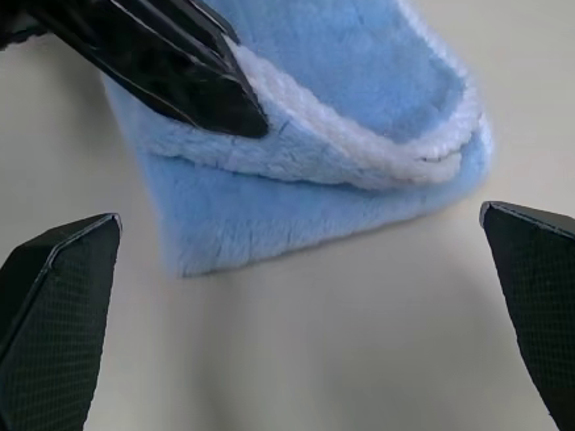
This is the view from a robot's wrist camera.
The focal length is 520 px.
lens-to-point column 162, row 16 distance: 124 mm
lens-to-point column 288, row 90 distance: 148 mm
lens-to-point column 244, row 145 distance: 155 mm
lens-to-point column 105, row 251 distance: 92 mm
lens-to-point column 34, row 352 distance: 64 mm
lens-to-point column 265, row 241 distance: 161 mm
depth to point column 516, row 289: 95 mm
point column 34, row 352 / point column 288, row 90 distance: 105 mm
